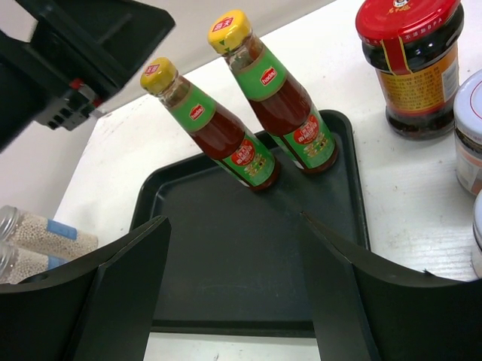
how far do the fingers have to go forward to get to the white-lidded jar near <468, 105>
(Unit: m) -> ~0.075 m
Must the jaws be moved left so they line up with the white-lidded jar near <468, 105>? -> No
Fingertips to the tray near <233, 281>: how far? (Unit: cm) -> ~20.6 cm
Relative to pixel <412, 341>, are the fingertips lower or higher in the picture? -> Higher
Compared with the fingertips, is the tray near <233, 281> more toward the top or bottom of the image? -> Bottom
